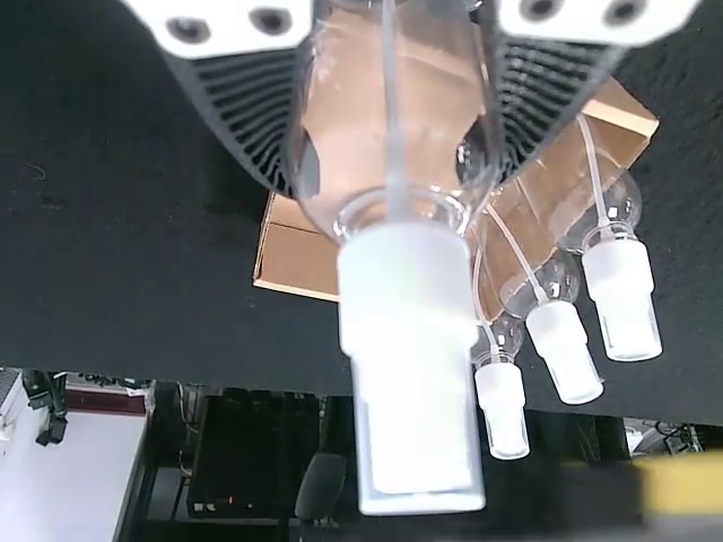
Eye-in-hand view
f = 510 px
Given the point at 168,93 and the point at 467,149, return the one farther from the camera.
point at 168,93
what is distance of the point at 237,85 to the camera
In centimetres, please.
9.0
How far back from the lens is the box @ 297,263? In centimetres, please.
28.5
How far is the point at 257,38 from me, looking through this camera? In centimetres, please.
7.8
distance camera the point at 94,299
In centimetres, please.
33.3
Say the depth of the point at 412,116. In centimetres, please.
10.1
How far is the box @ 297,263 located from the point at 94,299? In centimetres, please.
14.7
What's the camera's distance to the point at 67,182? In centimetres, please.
27.5
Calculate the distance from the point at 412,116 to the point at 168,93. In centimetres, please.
18.8
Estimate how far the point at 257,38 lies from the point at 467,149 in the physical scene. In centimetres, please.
4.6
